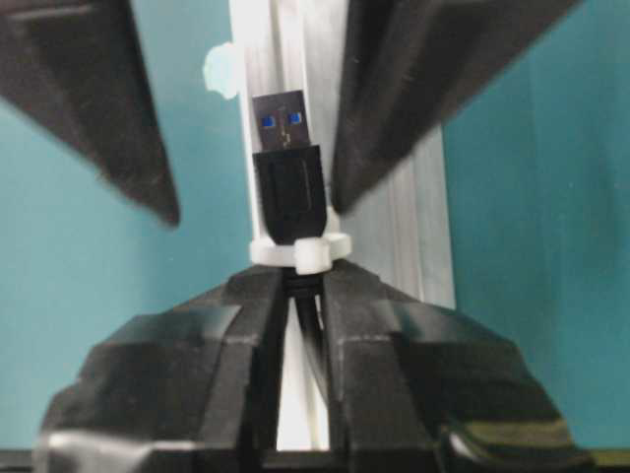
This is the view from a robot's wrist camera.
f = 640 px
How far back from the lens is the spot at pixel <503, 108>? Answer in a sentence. The spot at pixel <503, 108> lies at roughly 224 mm from the camera.
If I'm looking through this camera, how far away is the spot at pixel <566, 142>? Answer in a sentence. Measured from the camera, the spot at pixel <566, 142> is 227 mm away.
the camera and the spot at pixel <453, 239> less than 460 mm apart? Yes.
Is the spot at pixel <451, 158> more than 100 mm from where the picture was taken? Yes.
